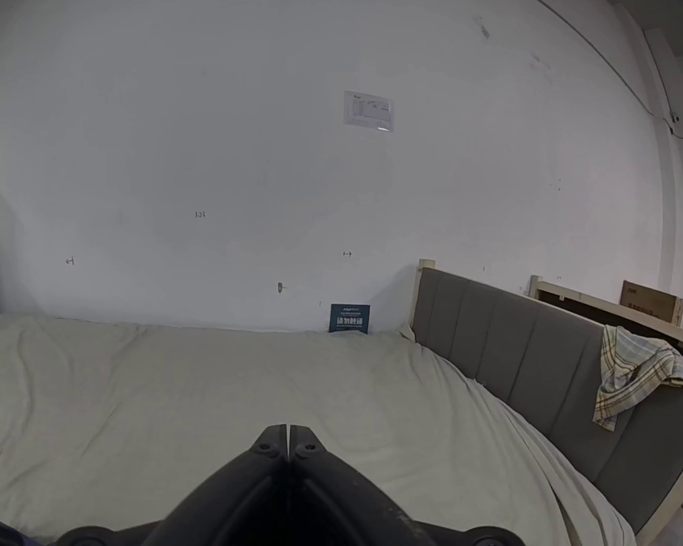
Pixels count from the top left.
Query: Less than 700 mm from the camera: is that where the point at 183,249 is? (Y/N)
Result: N
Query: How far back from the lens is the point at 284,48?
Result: 1017 mm
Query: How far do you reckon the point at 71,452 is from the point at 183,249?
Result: 874 mm
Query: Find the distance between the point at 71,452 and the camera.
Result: 290 mm
